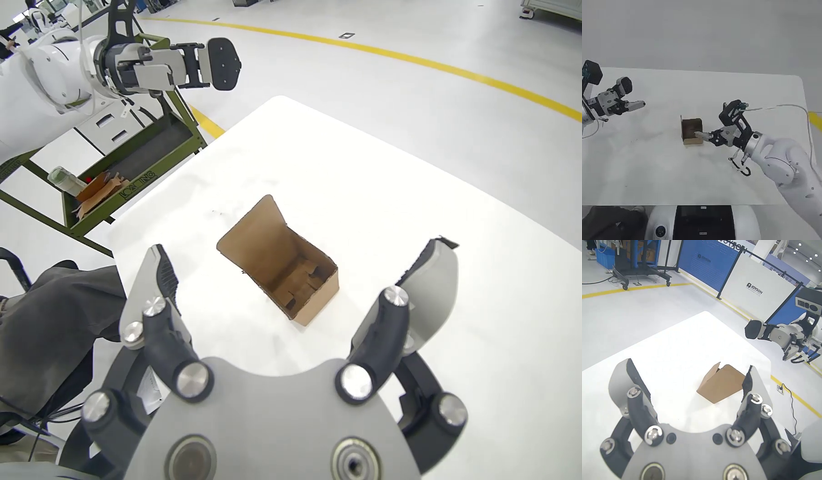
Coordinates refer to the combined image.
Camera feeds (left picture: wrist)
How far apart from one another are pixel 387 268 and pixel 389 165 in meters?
0.207

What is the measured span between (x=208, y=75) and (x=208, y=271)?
1.032ft

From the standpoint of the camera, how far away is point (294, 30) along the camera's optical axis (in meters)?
2.457

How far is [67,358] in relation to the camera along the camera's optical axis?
1.550 feet

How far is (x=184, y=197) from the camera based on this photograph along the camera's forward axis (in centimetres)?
52.0

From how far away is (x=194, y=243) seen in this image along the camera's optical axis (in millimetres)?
451

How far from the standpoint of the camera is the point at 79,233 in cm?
77.6

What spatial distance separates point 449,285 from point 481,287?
0.987ft

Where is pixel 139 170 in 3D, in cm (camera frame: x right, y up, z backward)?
(-58.4, 25.8, -89.2)

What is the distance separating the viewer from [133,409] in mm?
67

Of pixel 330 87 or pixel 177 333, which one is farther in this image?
pixel 330 87

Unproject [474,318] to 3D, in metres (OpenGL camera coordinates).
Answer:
(0.255, -0.112, -0.264)

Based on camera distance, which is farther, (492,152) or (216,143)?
(492,152)

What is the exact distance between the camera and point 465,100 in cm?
127.1

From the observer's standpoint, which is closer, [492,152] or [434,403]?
[434,403]

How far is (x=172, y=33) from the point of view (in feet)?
10.517
